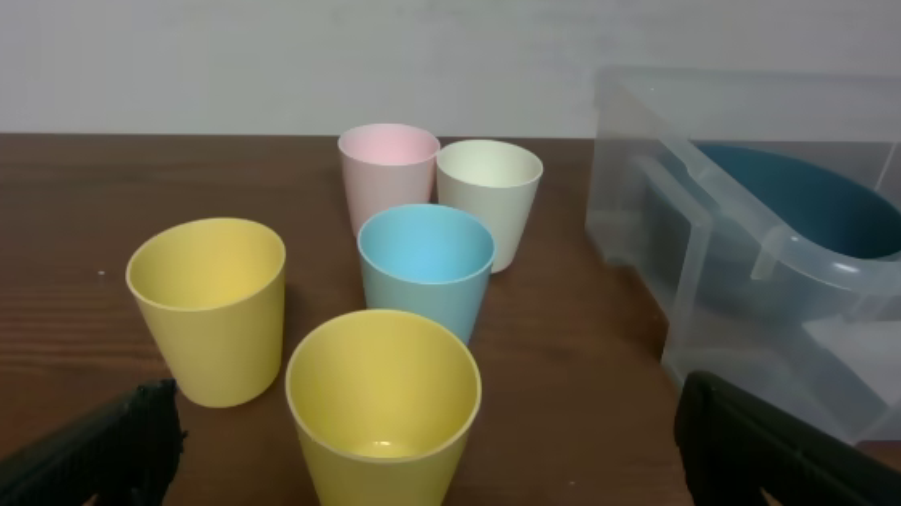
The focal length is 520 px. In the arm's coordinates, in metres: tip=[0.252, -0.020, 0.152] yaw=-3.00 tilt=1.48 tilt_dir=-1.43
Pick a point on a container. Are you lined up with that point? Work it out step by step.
Container: at (790, 318)
Where the gripper would land if it went straight down: below the picture
Error right in the picture ≈ 0.182 m
Error up in the picture ≈ 0.122 m
Picture right, in the arm's axes = (cos(yaw), sin(yaw)) = (cos(-3.00), sin(-3.00)) = (-0.990, -0.141)
Picture up, in the arm's axes = (-sin(yaw), cos(yaw)) = (0.141, -0.990)
Move = error right × picture right + error up × picture up = 0.182 × (-0.990, -0.141) + 0.122 × (0.141, -0.990) = (-0.163, -0.146) m
Goal = tip + move = (0.252, -0.020) + (-0.163, -0.146) = (0.089, -0.166) m
Distance to move = √((-0.163)² + (-0.146)²) = 0.219 m
Lined up (within 0.02 m)? 0.219 ≥ 0.02, so no
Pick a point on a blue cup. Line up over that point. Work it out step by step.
Blue cup: at (426, 248)
Where the gripper would land if it went straight down: below the picture
Error right in the picture ≈ 0.012 m
Error up in the picture ≈ 0.202 m
Picture right, in the arm's axes = (cos(yaw), sin(yaw)) = (cos(-3.00), sin(-3.00)) = (-0.990, -0.141)
Picture up, in the arm's axes = (-sin(yaw), cos(yaw)) = (0.141, -0.990)
Move = error right × picture right + error up × picture up = 0.012 × (-0.990, -0.141) + 0.202 × (0.141, -0.990) = (0.017, -0.202) m
Goal = tip + move = (0.252, -0.020) + (0.017, -0.202) = (0.269, -0.222) m
Distance to move = √(0.017² + (-0.202)²) = 0.203 m
Lined up to begin with (within 0.02 m)? 0.203 ≥ 0.02, so no
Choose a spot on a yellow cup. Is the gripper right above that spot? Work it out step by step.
Yellow cup: at (206, 273)
Where the gripper would land if it went straight down: below the picture
Error right in the picture ≈ -0.112 m
Error up in the picture ≈ 0.170 m
Picture right, in the arm's axes = (cos(yaw), sin(yaw)) = (cos(-3.00), sin(-3.00)) = (-0.990, -0.141)
Picture up, in the arm's axes = (-sin(yaw), cos(yaw)) = (0.141, -0.990)
Move = error right × picture right + error up × picture up = -0.112 × (-0.990, -0.141) + 0.170 × (0.141, -0.990) = (0.135, -0.153) m
Goal = tip + move = (0.252, -0.020) + (0.135, -0.153) = (0.387, -0.173) m
Distance to move = √(0.135² + (-0.153)²) = 0.204 m
Lined up (within 0.02 m)? 0.204 ≥ 0.02, so no
